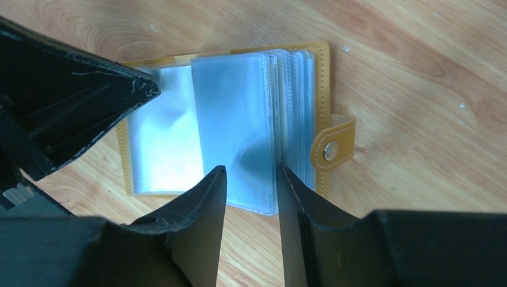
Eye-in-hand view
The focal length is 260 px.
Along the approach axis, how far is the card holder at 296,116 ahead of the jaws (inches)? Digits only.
0.8
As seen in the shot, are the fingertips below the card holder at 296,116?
yes
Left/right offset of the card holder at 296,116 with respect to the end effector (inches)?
right by 1.2
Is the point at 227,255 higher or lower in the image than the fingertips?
lower
